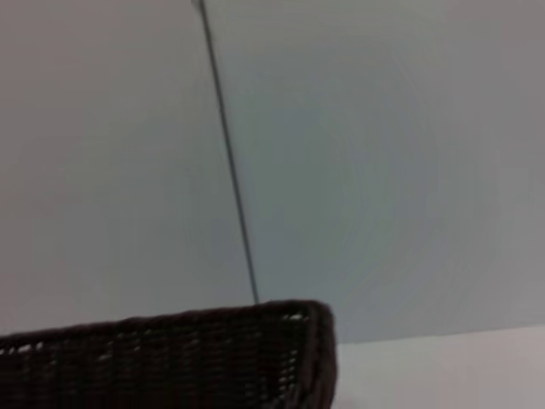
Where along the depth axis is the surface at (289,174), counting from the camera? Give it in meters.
approx. 0.515 m
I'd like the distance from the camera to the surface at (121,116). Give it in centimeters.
approx. 51.2 cm
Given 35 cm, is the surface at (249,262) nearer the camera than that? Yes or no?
no
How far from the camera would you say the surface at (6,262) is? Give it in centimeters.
approx. 55.0 cm
